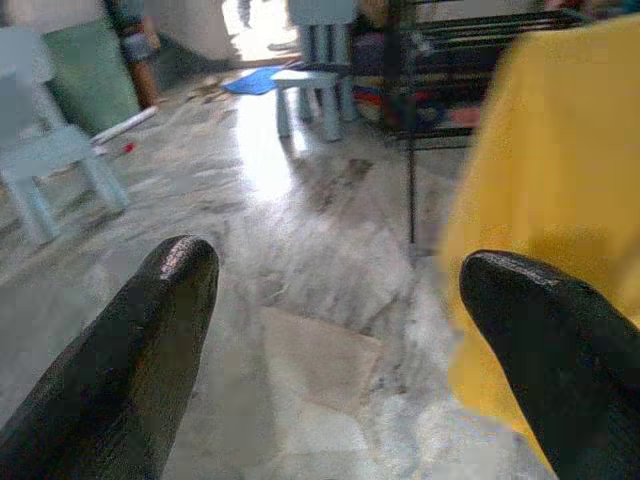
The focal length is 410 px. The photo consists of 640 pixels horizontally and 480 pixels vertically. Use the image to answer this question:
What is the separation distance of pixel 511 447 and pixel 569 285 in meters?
0.868

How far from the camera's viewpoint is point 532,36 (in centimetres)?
32.0

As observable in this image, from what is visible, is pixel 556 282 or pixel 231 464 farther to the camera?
pixel 231 464

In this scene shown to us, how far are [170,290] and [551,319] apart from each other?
68 millimetres

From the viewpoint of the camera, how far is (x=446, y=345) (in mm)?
964

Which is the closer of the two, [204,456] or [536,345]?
[536,345]

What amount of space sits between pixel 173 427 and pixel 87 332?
0.026 meters

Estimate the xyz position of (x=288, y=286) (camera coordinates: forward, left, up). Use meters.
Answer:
(1.154, 0.100, -0.137)

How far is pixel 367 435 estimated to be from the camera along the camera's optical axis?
0.819 m

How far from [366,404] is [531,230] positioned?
2.128 feet

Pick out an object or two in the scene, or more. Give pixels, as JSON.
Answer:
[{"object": "yellow garment", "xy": [544, 199]}]

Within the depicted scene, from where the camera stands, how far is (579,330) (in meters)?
0.065

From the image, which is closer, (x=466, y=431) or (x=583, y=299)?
(x=583, y=299)

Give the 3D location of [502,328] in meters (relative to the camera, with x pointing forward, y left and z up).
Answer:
(0.088, -0.039, -0.020)

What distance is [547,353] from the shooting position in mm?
73

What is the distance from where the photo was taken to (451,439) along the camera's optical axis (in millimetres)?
800

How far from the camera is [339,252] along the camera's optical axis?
1249mm

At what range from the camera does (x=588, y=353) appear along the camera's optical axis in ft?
0.207
